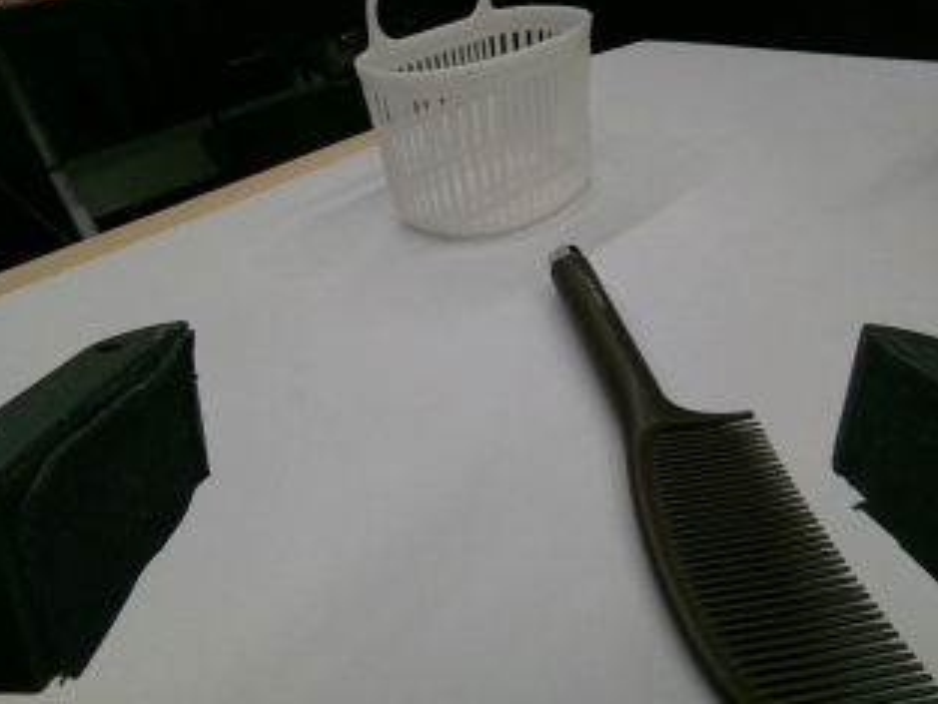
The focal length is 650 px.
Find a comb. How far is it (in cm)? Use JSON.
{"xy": [723, 510], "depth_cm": 19.3}
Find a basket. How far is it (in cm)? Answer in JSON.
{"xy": [480, 121], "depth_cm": 31.8}
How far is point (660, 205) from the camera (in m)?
0.371
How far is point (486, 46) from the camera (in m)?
0.415
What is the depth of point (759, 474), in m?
0.204
